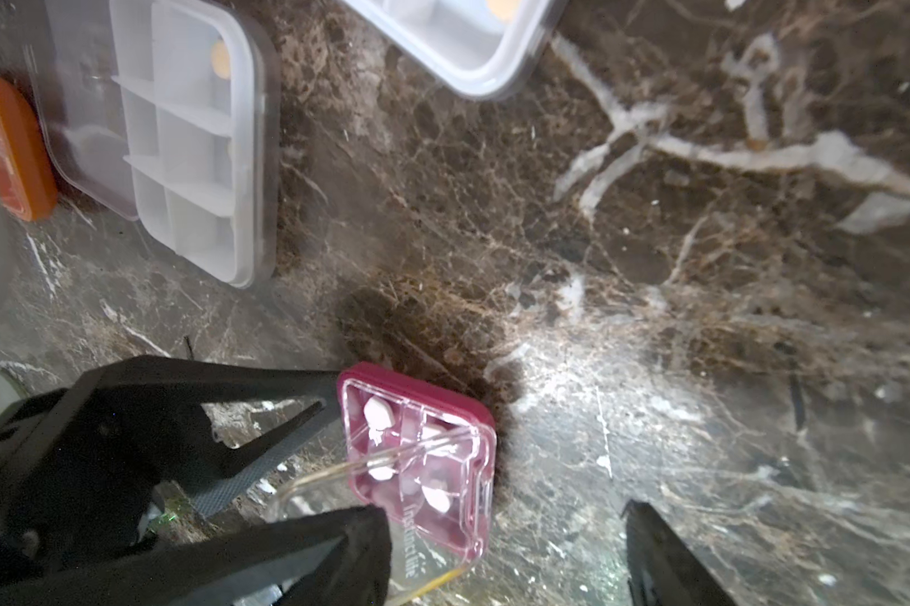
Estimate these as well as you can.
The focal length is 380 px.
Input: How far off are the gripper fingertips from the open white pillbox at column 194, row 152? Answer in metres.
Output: 0.172 m
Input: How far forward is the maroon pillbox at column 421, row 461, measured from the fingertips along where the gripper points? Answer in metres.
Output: 0.039 m
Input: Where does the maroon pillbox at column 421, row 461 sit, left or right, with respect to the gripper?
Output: left
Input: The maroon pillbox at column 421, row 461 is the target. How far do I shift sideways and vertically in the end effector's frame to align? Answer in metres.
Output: left by 0.033 m, then down by 0.021 m
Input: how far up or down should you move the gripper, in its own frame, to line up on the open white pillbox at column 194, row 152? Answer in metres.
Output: up by 0.074 m
